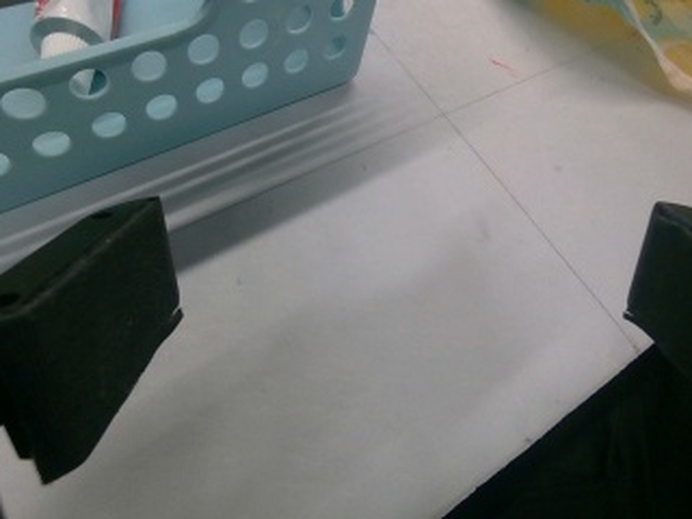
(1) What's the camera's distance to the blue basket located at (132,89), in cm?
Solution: 12.9
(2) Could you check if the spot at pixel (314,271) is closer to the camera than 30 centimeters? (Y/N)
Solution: Y
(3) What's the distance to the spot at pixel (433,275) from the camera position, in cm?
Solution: 14.9
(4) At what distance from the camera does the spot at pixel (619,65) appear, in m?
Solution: 0.206
